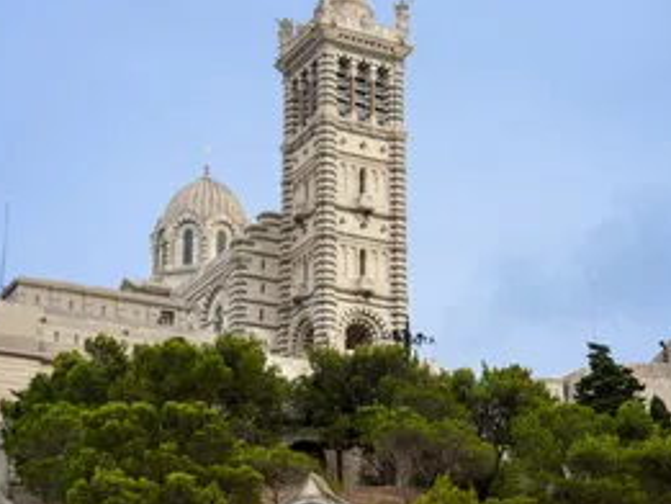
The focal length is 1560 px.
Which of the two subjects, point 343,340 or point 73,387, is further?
point 343,340

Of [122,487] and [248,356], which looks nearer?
[122,487]

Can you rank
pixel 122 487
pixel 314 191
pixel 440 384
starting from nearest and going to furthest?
pixel 122 487
pixel 440 384
pixel 314 191

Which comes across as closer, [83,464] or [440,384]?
[83,464]

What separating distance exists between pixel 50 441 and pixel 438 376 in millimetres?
17558

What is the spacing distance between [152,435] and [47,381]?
1317 cm

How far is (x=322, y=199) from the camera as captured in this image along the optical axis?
70488 millimetres

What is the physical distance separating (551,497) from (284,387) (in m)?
9.06

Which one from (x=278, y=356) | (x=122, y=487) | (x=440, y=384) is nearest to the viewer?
(x=122, y=487)

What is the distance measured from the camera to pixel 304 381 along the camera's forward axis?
52367mm

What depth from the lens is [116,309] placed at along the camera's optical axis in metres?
74.5

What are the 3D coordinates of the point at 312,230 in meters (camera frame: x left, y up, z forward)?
(1.04, 0.99, 71.45)

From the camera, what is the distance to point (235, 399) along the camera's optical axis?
150 ft

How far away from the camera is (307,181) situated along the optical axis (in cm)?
7387

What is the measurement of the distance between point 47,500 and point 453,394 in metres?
15.9

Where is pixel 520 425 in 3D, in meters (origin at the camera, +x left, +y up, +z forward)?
(-5.65, -5.30, 47.50)

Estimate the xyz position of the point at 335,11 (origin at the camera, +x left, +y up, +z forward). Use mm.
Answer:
(-16, 11670, 76273)

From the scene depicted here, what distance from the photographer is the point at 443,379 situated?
5328cm

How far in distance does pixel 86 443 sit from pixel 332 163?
120 ft

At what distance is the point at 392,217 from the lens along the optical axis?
236 feet

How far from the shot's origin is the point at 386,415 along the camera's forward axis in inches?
1795

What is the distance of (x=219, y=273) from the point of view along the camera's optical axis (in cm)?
7577

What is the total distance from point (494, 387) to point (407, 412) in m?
7.71
